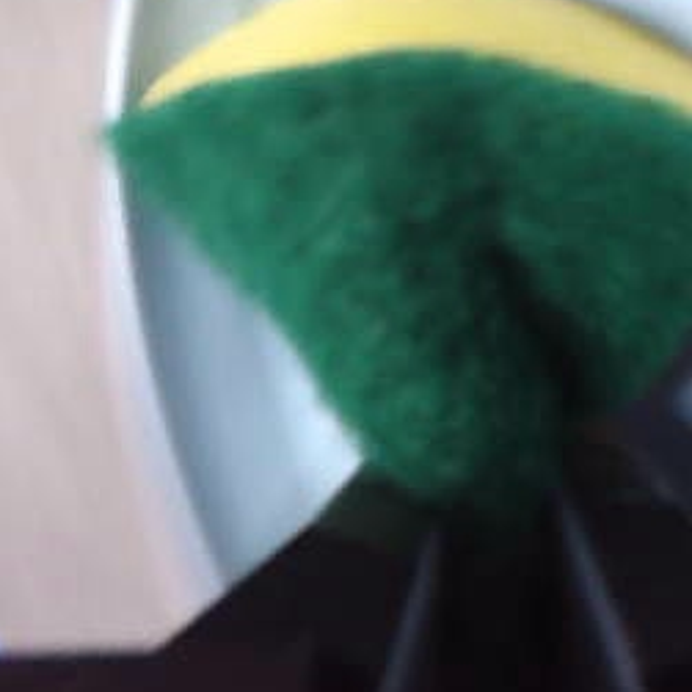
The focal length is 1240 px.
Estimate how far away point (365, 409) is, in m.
0.11
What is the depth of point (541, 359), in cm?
11.6
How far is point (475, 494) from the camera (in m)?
0.11
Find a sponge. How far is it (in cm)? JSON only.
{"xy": [489, 199], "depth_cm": 11.4}
